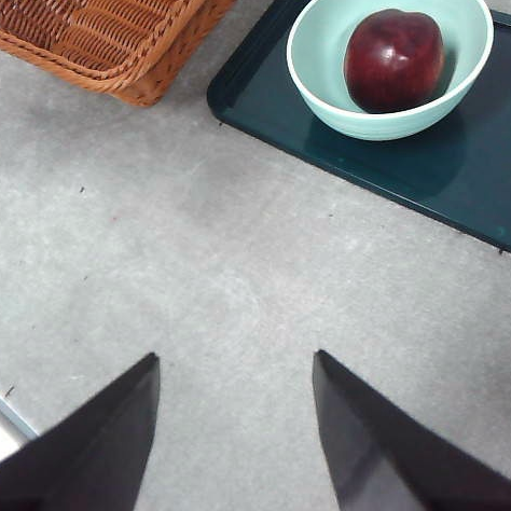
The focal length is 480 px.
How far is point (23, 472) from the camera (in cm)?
7.3
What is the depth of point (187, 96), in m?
0.398
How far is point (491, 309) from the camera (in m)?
0.279
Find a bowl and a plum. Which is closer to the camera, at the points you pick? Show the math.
Bowl: pixel (312, 70), depth ≈ 33.5 cm
Plum: pixel (394, 58), depth ≈ 29.4 cm
Compare the depths: 29.4 < 33.5
Answer: plum
